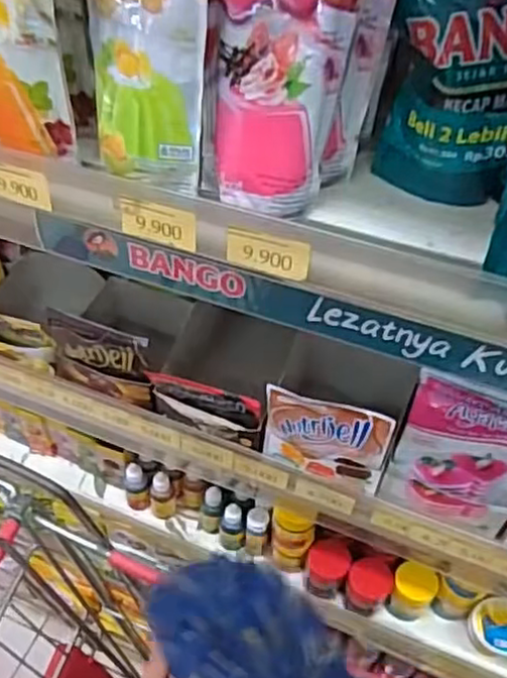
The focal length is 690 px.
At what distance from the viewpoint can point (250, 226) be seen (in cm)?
41.9

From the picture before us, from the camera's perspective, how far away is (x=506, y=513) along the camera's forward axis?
0.563 metres

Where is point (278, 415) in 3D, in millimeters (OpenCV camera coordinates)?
(19, 62, 557)

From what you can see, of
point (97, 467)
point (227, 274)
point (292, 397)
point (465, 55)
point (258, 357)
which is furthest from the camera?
point (97, 467)

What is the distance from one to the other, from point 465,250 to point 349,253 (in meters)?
0.074

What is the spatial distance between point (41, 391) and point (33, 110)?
29.2 centimetres

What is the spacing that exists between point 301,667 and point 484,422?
0.235m

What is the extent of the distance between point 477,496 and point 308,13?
0.382m

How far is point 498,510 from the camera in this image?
567mm

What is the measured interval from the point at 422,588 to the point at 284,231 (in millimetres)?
468

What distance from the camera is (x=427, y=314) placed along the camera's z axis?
0.419 meters

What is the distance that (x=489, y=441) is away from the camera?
0.553 metres

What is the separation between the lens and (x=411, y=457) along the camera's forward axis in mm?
577

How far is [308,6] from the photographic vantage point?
1.297 ft

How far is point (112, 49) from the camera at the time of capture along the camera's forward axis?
0.432 m

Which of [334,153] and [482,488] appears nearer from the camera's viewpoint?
[334,153]

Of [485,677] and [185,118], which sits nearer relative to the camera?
[185,118]

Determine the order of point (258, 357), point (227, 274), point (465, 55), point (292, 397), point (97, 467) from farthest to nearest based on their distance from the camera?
point (97, 467) > point (258, 357) > point (292, 397) > point (227, 274) > point (465, 55)

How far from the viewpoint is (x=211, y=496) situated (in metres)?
0.760

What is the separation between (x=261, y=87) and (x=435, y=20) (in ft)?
0.320

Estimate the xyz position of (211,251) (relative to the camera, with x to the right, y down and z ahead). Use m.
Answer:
(-0.027, -0.053, 0.437)

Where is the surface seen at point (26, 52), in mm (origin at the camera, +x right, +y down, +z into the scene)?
(-140, -174, 437)

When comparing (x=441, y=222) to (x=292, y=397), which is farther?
(x=292, y=397)
